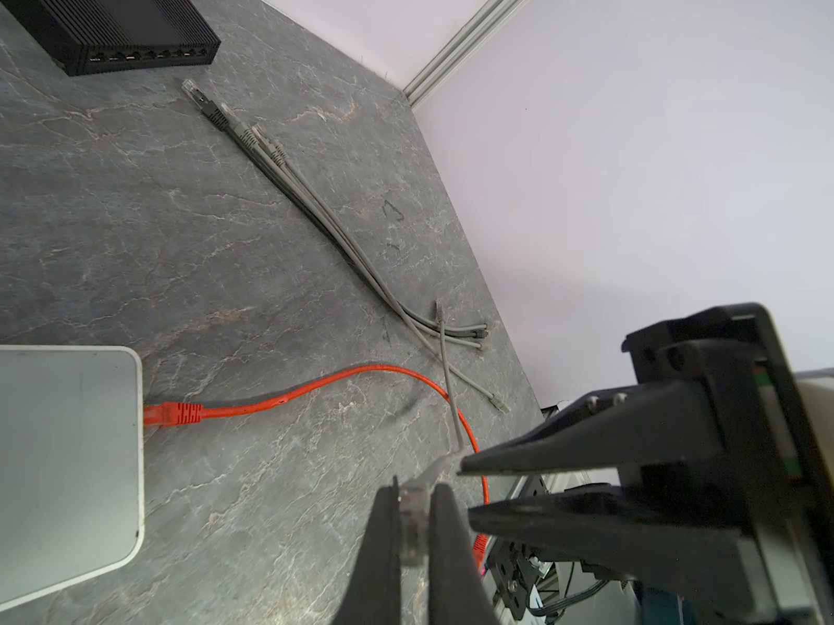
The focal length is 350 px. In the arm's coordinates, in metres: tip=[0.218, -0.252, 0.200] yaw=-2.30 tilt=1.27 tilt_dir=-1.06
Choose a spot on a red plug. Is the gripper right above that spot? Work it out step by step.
Red plug: pixel (166, 415)
Spot straight below the gripper: (154, 559)
Offset right in the image ≈ -0.025 m (as if seen from straight overhead; perspective puts the point's pixel right of the landing spot)
Offset up in the image ≈ 0.064 m
Image right, in the arm's axes = (cos(yaw), sin(yaw)) = (cos(-2.30), sin(-2.30)) = (-0.666, -0.746)
Image up, in the arm's axes = (-sin(yaw), cos(yaw)) = (0.746, -0.666)
Move = offset right * image right + offset up * image up = -0.025 * (-0.666, -0.746) + 0.064 * (0.746, -0.666) = (0.064, -0.024) m
Goal = tip + move = (0.218, -0.252) + (0.064, -0.024) = (0.282, -0.276) m
Length of the move = sqrt(0.064^2 + (-0.024)^2) = 0.068 m
Lined up (within 0.02 m)? 0.068 >= 0.02, so no
